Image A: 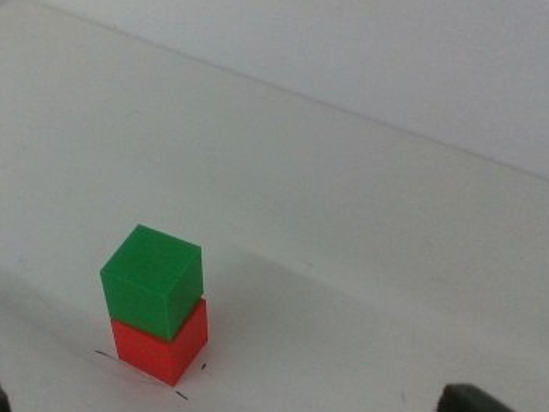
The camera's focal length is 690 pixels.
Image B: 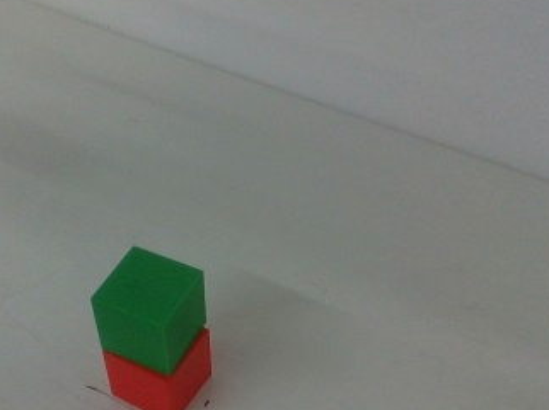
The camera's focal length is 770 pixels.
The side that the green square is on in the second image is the left.
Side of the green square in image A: left.
